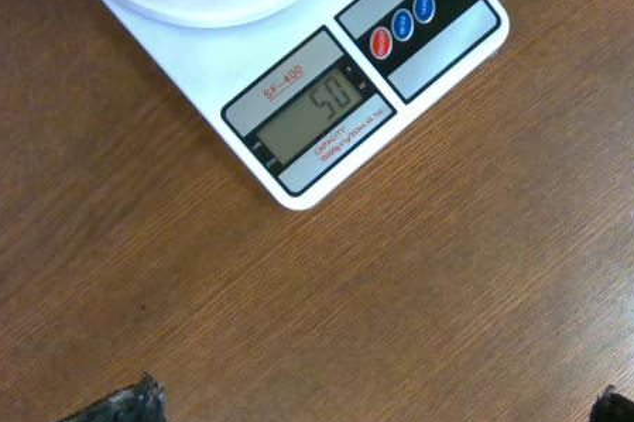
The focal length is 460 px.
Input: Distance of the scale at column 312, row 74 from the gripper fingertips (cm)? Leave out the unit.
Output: 18.0
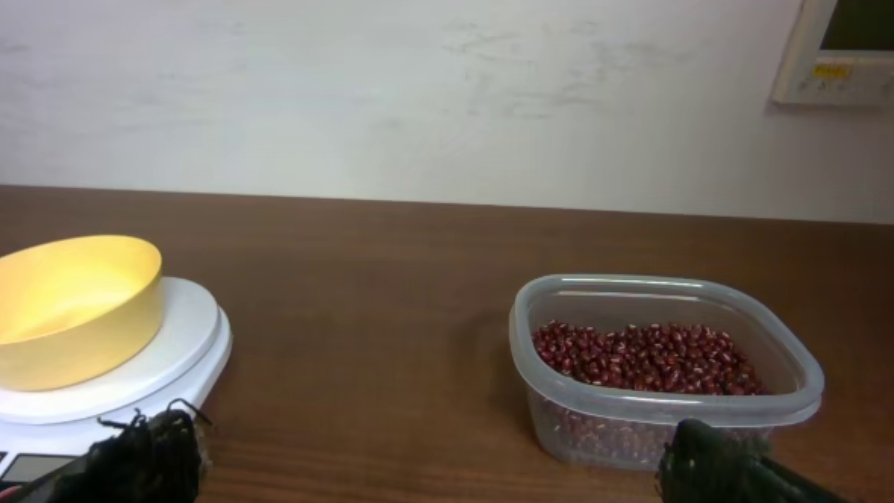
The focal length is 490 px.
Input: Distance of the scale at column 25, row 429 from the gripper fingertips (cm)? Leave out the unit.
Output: 29.8
